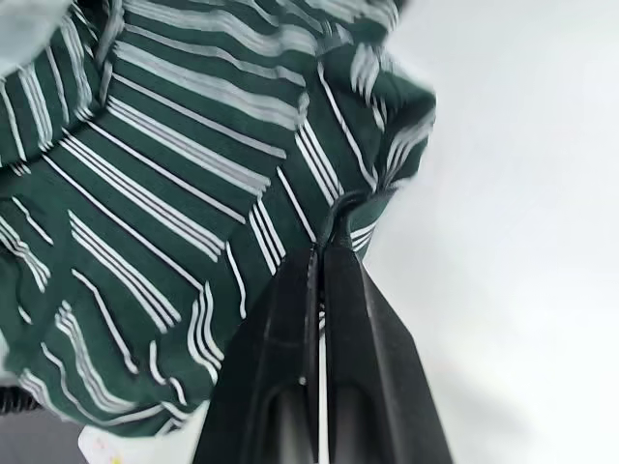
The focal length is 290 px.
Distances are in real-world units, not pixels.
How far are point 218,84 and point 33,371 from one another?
0.678 ft

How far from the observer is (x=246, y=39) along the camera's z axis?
17.4 centimetres

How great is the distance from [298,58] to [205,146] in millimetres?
72

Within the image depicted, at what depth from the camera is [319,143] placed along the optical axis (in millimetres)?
139

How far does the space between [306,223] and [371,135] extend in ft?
0.161

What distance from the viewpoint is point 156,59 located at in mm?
199

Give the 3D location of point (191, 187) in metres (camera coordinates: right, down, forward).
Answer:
(-0.073, -0.034, 0.175)

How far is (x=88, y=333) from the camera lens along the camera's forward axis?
17.0cm

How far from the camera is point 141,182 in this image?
0.611 ft

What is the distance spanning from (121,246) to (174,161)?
0.061m

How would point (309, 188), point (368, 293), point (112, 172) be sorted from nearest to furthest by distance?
1. point (368, 293)
2. point (309, 188)
3. point (112, 172)

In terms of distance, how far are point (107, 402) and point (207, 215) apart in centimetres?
11.4

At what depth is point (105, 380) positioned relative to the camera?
16.1cm

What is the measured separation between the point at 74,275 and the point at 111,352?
5.8 centimetres

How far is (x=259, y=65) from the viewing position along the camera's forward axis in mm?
168

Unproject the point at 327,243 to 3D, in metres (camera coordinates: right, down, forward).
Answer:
(0.006, -0.001, 0.115)

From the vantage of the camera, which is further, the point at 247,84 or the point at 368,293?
the point at 247,84

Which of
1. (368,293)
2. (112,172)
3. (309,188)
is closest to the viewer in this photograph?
(368,293)

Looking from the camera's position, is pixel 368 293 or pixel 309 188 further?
pixel 309 188

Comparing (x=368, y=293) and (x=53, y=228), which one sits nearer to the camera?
(x=368, y=293)

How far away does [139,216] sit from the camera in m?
0.181

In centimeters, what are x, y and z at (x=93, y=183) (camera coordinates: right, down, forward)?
(-14.7, -4.1, 19.6)

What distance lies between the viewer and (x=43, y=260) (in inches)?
7.52
